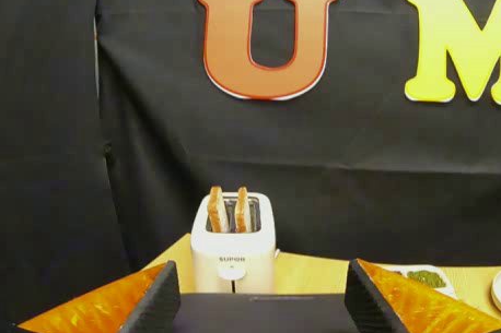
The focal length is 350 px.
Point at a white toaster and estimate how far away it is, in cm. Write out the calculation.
Location: (232, 239)
Opposite edges: (190, 240), (275, 240)
Apparent span = 275 − 190 = 85 px
Physical span ≈ 11.8 cm
Distance = focal length × physical span / apparent span = 350 × 11.8 / 85 = 48.6 cm
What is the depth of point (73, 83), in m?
0.720
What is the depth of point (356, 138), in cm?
74.1
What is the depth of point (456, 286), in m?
0.523
